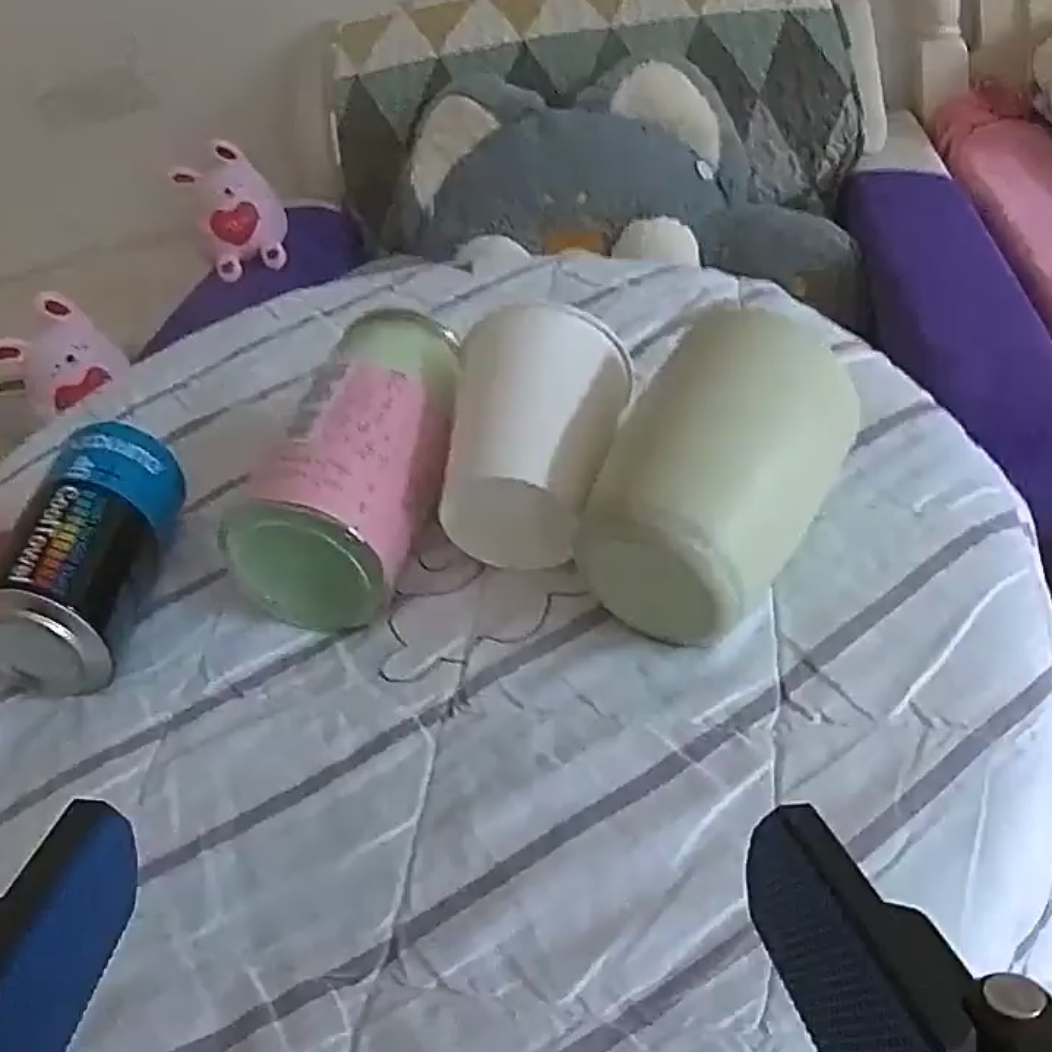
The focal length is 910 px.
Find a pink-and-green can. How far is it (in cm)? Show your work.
Pixel: (344, 492)
Edges: (292, 428), (425, 519)
Apparent span = sqrt((425 - 292)^2 + (519 - 428)^2) = 161 px
Physical span: about 6.0 cm
Depth = focal length * physical span / apparent span = 910 * 6.0 / 161 = 33.9 cm
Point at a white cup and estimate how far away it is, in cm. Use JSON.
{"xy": [530, 439], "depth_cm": 31.1}
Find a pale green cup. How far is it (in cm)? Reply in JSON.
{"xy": [708, 477], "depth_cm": 26.6}
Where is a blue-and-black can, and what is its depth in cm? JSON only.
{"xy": [79, 559], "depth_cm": 33.4}
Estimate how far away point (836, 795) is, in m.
0.239
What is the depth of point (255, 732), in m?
0.315
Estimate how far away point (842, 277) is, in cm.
77.4
